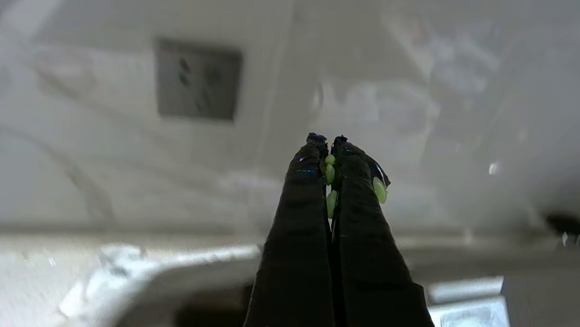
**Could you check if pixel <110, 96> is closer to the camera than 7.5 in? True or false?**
false

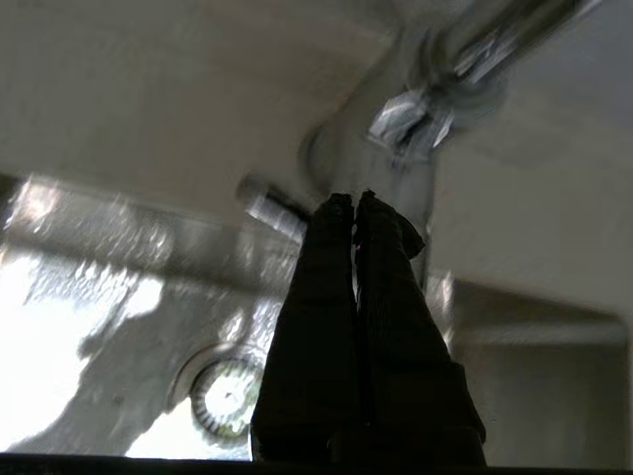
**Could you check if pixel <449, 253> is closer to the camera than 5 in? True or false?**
false

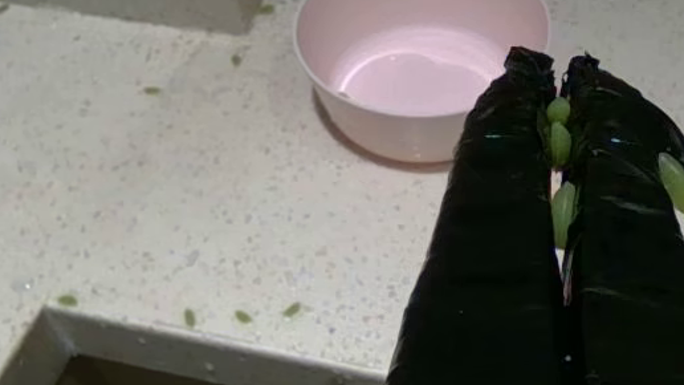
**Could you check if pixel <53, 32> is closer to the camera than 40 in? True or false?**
true

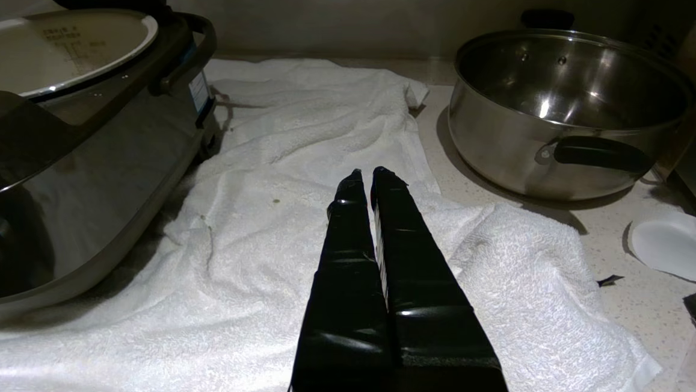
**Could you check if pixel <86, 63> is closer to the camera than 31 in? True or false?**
true

